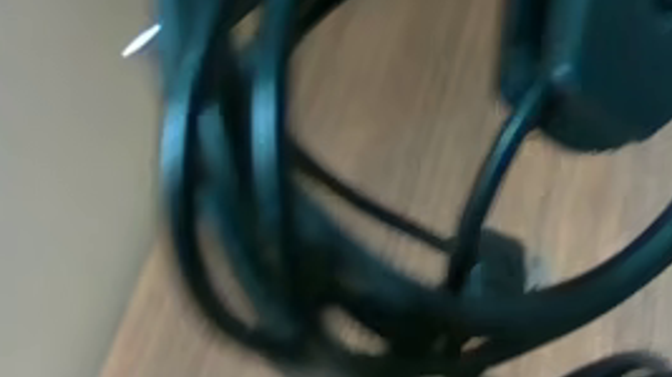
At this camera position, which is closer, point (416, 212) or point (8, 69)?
point (416, 212)

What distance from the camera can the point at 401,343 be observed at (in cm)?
9.4

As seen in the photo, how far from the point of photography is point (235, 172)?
3.26 inches

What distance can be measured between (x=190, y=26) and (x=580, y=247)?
0.39 meters

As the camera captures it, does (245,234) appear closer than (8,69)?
Yes

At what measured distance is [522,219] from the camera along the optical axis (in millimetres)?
476

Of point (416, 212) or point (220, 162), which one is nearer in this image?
point (220, 162)

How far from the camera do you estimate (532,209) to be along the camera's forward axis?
474mm

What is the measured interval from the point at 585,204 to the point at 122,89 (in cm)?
39.2

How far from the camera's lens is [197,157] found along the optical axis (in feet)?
0.27

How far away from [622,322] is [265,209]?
1.192ft

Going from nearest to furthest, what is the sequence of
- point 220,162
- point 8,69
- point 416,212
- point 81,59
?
point 220,162, point 416,212, point 8,69, point 81,59

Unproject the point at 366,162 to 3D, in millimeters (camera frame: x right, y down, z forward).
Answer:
(23, -19, 581)

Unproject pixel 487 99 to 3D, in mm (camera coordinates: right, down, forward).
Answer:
(102, -60, 544)

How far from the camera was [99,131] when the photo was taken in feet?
2.19

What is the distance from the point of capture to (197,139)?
0.08 m

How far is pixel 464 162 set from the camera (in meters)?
0.53

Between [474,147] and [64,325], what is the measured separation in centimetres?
32.0

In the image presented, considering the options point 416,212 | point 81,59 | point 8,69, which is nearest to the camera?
point 416,212

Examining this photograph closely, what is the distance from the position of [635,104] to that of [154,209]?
632mm

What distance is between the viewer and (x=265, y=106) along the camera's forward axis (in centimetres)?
8.2

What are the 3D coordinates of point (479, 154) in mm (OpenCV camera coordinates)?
(93, -22, 521)

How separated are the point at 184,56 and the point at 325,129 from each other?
0.55 meters
